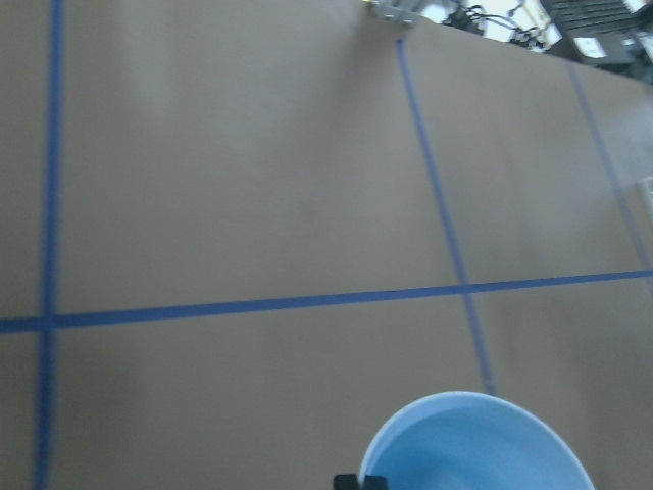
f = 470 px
Question: So how far away from us is the point at x=641, y=424 in this picture? Tell me briefly.
Answer: It's 28.0 inches away.

Question: Is the point at x=562, y=360 farther from the camera than the point at x=218, y=50, or is it the other way around? Tell me briefly.
Answer: The point at x=562, y=360, it's more distant.

Question: What's the camera's distance to the point at x=60, y=253? Tell me briefly.
Answer: 14.0 inches.

Question: Distance of the point at x=218, y=50 relative to the point at x=176, y=359? Tell me briefly.
Answer: Straight line: 12.6 inches.

Question: Which would the camera see as farther away: the point at x=87, y=358 or the point at x=474, y=431? Tell me briefly.
Answer: It's the point at x=87, y=358.

Question: Distance from the point at x=641, y=424 to the point at x=562, y=360? Tell me briefly.
Answer: The distance is about 7.8 inches.

Question: Camera-to-point at x=176, y=359 range? Tell me briefly.
Answer: I'd estimate 14.8 inches.

Question: What is the distance between the point at x=87, y=358 and the point at x=474, y=431, measured point to point? Tell me briefly.
Answer: About 10.8 inches, straight-line.

